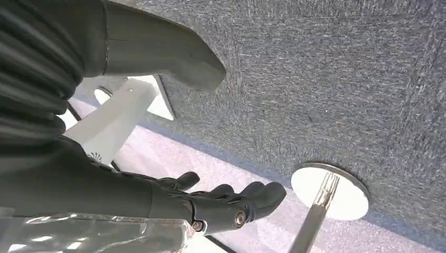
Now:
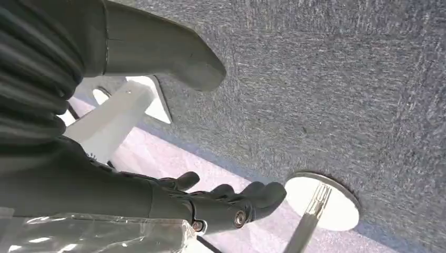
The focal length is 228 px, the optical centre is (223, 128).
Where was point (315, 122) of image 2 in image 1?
[321, 110]
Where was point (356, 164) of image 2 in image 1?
[364, 152]
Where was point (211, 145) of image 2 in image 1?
[215, 139]
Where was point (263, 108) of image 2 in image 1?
[267, 99]
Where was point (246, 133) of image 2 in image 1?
[250, 126]
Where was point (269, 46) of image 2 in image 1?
[271, 35]
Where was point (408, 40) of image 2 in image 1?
[417, 19]
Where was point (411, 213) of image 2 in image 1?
[422, 199]
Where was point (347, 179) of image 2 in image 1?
[355, 167]
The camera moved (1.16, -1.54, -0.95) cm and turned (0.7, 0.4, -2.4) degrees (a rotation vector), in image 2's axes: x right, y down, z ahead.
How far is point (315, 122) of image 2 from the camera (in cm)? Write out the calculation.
Match in image 1: (321, 110)
Lens distortion: small
Without the rotation = (321, 110) rotated by (-0.7, -0.4, 2.4) degrees = (320, 117)
Parallax in x = 320 − 315 = 5 px, too small to triangulate
Estimated depth ≈ 79.1 cm
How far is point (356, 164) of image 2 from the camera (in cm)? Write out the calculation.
Match in image 1: (364, 152)
Lens distortion: small
Without the rotation = (364, 152) rotated by (-0.7, -0.4, 2.4) degrees = (361, 161)
Parallax in x = 361 − 356 = 5 px, too small to triangulate
Estimated depth ≈ 80.2 cm
